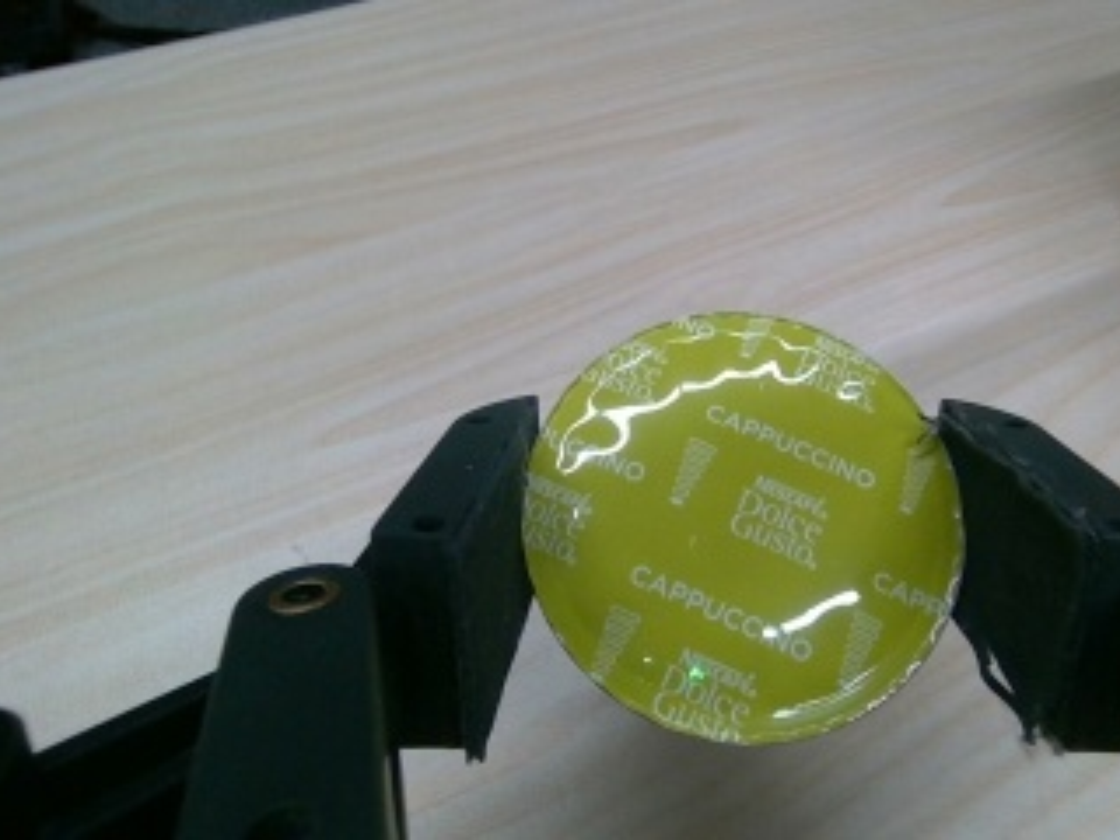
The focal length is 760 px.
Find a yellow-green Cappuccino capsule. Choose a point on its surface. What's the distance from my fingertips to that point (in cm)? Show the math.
Where the fingertips would meet: at (744, 463), depth ≈ 11.2 cm
Yellow-green Cappuccino capsule: at (743, 533), depth ≈ 7.7 cm
Forward = object depth - fingertip depth = 7.7 - 11.2 = -3.5 cm
Right of the fingertips ≈ -0.3 cm
Down from the fingertips ≈ 0.5 cm
Distance = √(forward² + right² + down²) = √((-3.5)² + (-0.3)² + 0.5²) = 3.5 cm
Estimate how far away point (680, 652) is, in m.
0.07
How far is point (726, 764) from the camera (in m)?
0.14
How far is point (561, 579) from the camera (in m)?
0.08
